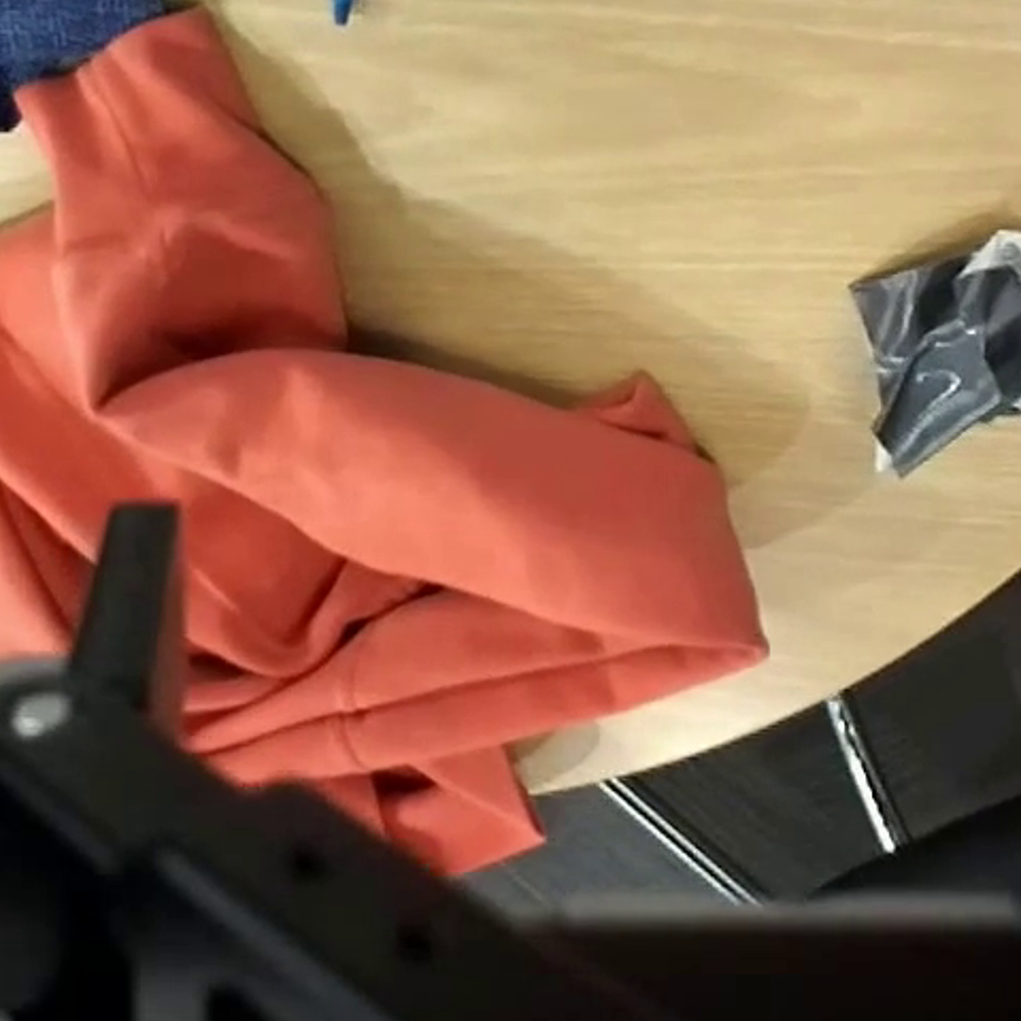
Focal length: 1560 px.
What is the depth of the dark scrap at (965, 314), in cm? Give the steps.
Actual size ≈ 5.6 cm
Edge pixels: (944, 257), (1002, 415)
Size in pixels = √((1002 - 944)² + (415 - 257)²) = 168 px
Distance from the camera = focal length · actual size / size in pixels = 1560 · 5.6 / 168 = 52.0 cm
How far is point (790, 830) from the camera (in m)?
1.739
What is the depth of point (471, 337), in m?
0.616
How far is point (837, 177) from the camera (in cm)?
53.2
